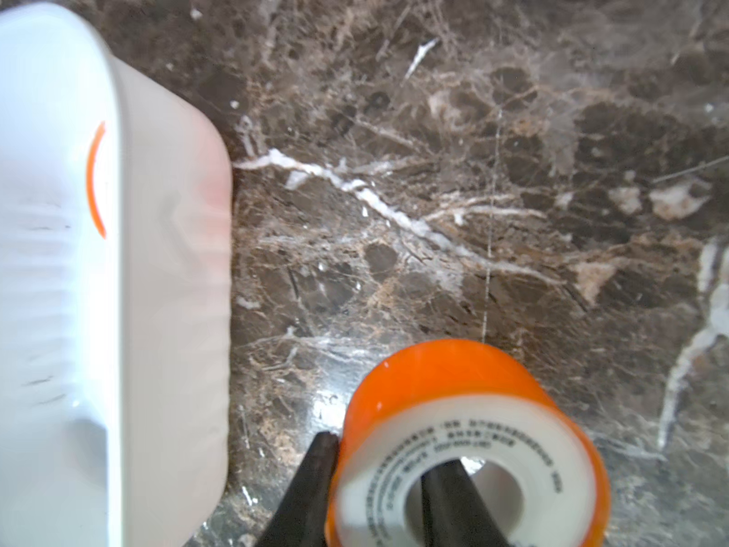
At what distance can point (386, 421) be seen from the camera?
0.069 m

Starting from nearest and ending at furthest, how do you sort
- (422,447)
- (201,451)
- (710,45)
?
(422,447), (710,45), (201,451)

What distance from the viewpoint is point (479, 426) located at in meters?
0.069

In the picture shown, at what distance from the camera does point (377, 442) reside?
0.070 meters

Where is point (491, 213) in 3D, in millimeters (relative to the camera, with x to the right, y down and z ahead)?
(53, -23, 124)

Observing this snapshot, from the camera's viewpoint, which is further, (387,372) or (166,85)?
(166,85)

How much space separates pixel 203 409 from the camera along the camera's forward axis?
16.3 centimetres

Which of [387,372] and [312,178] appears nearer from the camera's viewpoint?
[387,372]

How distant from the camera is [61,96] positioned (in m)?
0.185

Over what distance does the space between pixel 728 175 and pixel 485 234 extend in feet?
0.258

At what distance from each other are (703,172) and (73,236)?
334 mm

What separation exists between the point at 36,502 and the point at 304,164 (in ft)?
0.789

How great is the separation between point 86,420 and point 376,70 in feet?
0.931

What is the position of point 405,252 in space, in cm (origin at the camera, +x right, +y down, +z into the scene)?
(1.9, -0.9, 13.8)

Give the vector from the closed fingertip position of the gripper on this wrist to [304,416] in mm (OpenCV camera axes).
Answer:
(-37, 20, 68)

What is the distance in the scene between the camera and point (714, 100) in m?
0.096

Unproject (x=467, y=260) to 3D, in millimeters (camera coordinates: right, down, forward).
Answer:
(44, -5, 128)

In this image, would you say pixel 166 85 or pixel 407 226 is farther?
pixel 166 85

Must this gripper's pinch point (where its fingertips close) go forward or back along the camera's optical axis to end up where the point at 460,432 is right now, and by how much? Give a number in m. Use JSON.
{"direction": "back", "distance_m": 0.026}

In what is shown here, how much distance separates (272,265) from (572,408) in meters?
0.149

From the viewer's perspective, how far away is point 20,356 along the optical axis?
0.680 feet

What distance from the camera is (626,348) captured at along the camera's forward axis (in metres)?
0.109

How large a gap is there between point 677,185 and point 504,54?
0.077 meters

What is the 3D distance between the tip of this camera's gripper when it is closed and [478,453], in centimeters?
3.4

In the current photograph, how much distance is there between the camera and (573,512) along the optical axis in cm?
7.3

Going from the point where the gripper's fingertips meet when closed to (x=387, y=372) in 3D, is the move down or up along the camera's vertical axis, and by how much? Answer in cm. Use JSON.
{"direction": "up", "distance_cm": 2.5}

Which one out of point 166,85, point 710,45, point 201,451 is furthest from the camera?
point 166,85
